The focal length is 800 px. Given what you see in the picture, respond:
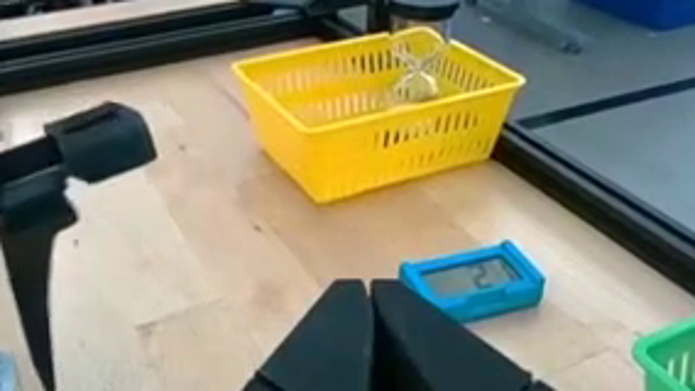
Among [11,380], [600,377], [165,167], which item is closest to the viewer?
[11,380]

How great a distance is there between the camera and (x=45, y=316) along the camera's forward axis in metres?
0.30

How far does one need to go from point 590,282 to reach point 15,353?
28.2 centimetres

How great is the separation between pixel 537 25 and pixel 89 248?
2544mm

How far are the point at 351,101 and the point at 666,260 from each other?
0.23 metres

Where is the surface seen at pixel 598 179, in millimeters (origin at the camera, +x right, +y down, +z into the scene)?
(140, -9, 459)

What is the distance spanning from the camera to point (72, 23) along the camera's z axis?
685 millimetres

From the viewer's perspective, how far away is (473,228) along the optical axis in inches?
17.73

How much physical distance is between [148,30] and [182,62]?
52 millimetres

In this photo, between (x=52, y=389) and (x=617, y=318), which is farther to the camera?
(x=617, y=318)

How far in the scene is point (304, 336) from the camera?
0.09 meters

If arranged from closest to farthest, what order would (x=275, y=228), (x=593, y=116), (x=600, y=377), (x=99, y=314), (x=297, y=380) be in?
(x=297, y=380)
(x=600, y=377)
(x=99, y=314)
(x=275, y=228)
(x=593, y=116)

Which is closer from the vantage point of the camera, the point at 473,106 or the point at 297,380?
the point at 297,380

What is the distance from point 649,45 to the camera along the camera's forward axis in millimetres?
2775

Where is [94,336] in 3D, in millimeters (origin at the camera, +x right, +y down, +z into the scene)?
(-120, 66, 369)

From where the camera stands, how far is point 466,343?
0.279 feet

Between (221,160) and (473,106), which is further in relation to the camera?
(221,160)

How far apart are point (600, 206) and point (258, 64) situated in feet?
0.74

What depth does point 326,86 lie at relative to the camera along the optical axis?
21.15 inches

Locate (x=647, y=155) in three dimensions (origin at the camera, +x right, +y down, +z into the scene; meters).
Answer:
(0.772, -0.106, 2.113)

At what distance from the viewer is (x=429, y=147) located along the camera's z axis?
0.48m

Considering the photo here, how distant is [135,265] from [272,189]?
0.10 meters

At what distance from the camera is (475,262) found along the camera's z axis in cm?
40.3
